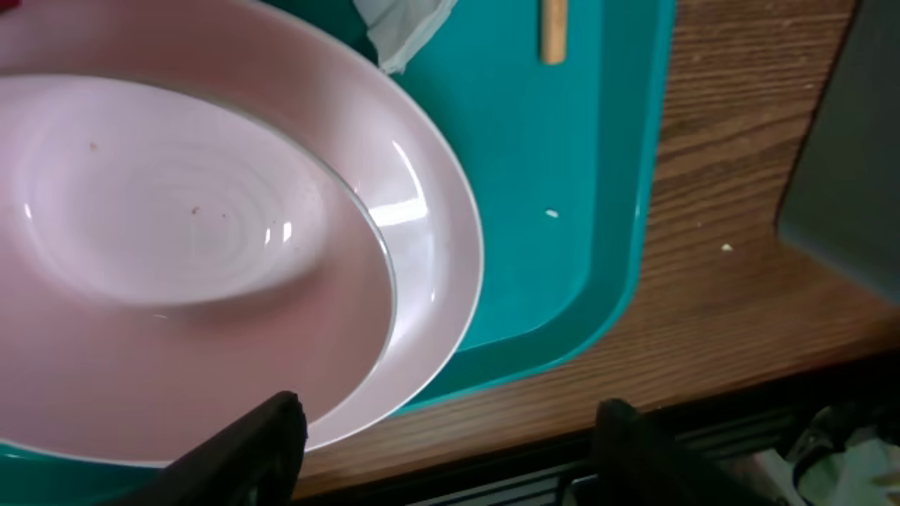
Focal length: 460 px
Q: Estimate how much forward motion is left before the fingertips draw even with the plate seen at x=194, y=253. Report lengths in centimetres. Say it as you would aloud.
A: six centimetres
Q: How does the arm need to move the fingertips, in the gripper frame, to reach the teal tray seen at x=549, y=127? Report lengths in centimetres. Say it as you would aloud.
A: three centimetres to the right, four centimetres up, nine centimetres forward
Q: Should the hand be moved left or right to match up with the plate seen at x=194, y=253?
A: left
